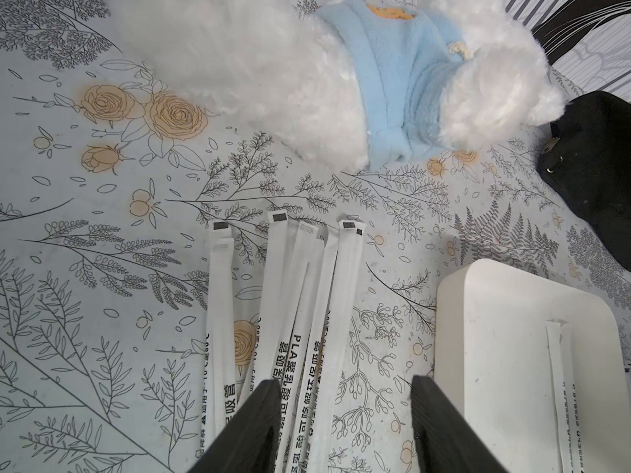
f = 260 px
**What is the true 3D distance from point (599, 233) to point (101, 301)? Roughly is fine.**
The direct distance between point (599, 233) and point (101, 301) works out to 516 mm.

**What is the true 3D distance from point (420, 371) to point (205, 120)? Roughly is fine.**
The direct distance between point (420, 371) and point (205, 120) works out to 247 mm.

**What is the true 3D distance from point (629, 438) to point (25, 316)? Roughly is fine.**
The direct distance between point (629, 438) and point (25, 316) works out to 435 mm.

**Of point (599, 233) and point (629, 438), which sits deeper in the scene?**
Of point (599, 233) and point (629, 438), the more remote from the camera is point (599, 233).

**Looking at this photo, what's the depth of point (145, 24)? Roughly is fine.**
In camera coordinates, point (145, 24) has a depth of 93 mm.

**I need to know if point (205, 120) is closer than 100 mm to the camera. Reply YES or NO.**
NO

